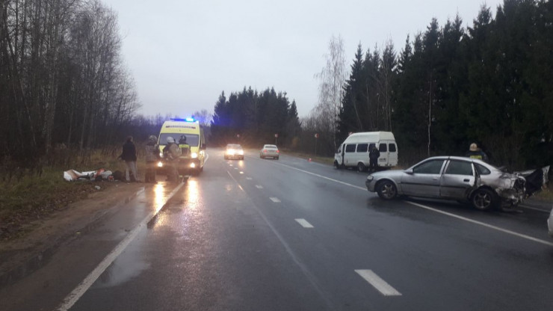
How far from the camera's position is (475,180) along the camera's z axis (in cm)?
1252

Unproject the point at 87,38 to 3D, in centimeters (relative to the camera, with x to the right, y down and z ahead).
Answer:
(-1395, -861, 3431)

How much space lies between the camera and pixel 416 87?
36438 millimetres

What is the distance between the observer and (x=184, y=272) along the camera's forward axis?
6230 mm

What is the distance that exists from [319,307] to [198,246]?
11.1 feet

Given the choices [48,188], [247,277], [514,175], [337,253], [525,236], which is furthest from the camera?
[48,188]

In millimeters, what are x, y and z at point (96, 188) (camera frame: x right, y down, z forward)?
(-6474, 1193, 16719)

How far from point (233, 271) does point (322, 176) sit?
19.7 m

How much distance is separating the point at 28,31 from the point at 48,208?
7.71 meters

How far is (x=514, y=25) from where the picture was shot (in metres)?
24.0

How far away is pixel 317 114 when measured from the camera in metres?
66.1

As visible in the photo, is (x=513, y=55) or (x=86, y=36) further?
(x=86, y=36)

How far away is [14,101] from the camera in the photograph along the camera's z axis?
752 inches

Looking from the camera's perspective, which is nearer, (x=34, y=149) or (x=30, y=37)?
(x=34, y=149)

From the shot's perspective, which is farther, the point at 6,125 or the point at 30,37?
the point at 30,37

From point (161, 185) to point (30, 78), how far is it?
8969 mm

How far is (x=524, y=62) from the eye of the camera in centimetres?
2266

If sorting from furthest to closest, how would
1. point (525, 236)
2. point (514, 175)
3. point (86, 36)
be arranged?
point (86, 36)
point (514, 175)
point (525, 236)

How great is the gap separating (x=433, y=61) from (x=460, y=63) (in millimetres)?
4313

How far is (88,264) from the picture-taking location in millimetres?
6605

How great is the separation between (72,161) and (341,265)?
19.9m

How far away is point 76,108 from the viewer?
34719 millimetres

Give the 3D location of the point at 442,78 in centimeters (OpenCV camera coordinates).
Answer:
(1252, -582, 3509)
